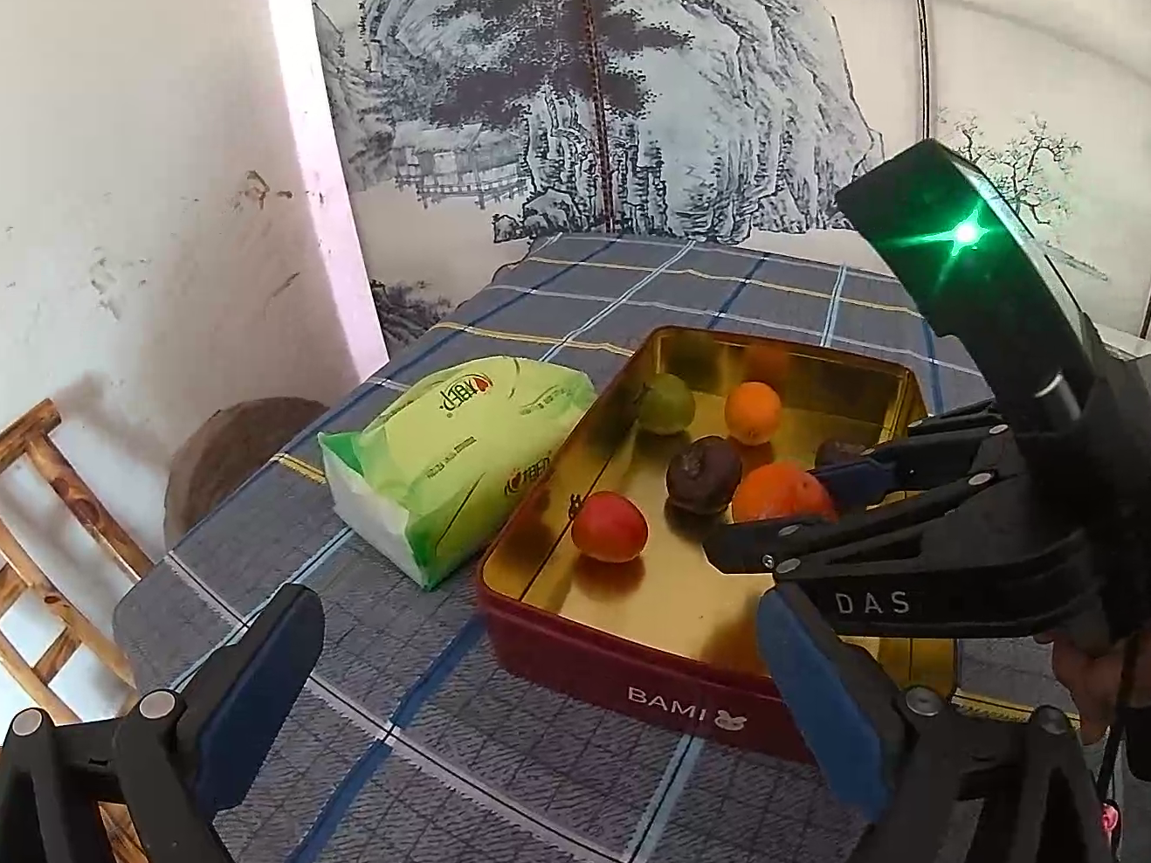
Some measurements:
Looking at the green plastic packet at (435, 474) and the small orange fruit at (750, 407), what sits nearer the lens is the green plastic packet.
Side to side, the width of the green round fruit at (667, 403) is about 35 millimeters.
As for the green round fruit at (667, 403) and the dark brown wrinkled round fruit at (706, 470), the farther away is the green round fruit.
